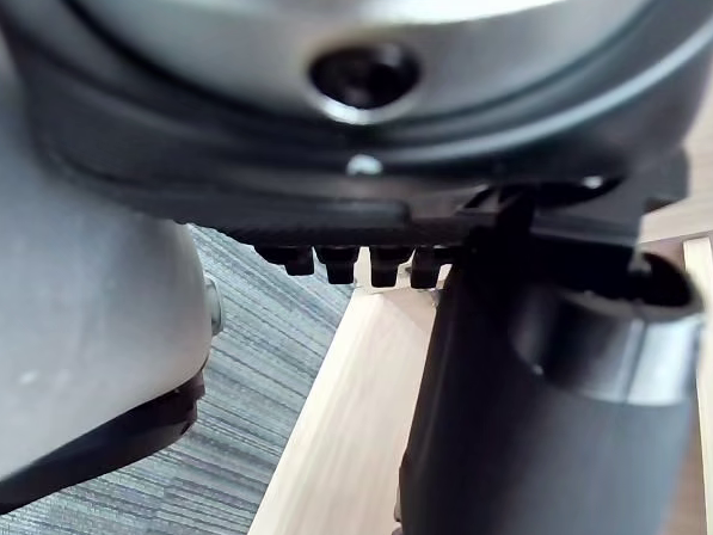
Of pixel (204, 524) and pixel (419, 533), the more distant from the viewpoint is pixel (204, 524).
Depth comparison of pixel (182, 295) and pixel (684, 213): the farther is pixel (684, 213).
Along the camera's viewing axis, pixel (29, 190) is 6.4 cm out.
